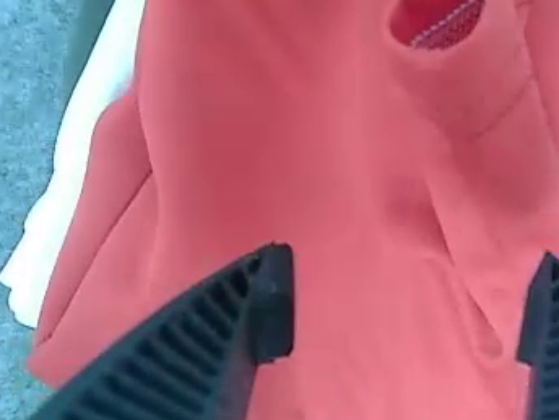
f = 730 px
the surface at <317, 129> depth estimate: 18.7 centimetres
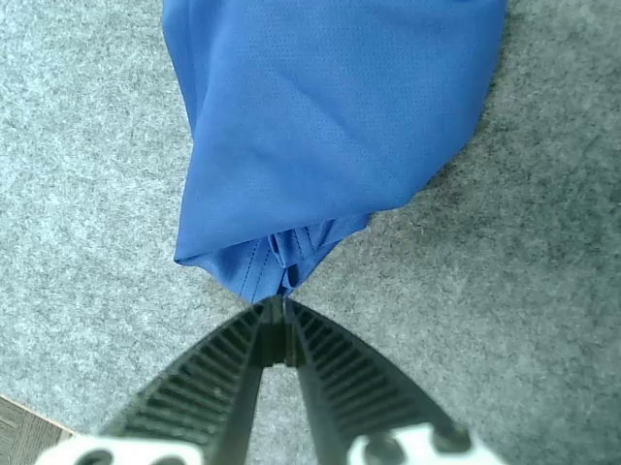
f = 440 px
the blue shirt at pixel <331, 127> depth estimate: 16.6 centimetres
